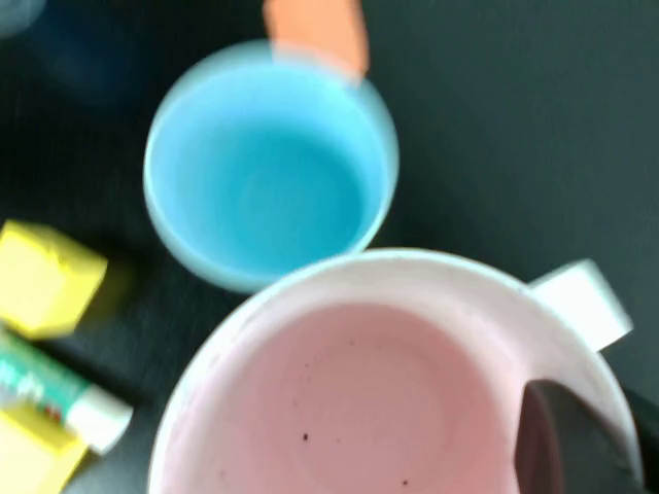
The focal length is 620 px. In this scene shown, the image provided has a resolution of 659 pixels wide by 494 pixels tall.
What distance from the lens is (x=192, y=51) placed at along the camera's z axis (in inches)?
11.23

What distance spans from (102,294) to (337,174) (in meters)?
0.120

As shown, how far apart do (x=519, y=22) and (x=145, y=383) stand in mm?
229

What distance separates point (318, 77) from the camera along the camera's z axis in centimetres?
21.9

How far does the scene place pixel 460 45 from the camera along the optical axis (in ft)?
0.900

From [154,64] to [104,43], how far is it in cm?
2.6

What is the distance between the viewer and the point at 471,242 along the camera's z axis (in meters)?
0.270

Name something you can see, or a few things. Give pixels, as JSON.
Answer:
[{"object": "pink cup", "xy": [381, 401]}]

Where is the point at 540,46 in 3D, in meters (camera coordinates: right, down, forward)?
(0.095, -0.090, 0.272)

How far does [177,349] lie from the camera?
0.279 metres

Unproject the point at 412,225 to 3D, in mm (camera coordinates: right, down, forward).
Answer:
(40, -12, 273)

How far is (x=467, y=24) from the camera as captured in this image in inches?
10.81

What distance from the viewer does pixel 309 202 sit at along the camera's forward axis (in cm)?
27.0

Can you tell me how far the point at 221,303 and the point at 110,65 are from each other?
12.1 centimetres

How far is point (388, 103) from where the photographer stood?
27.5 cm
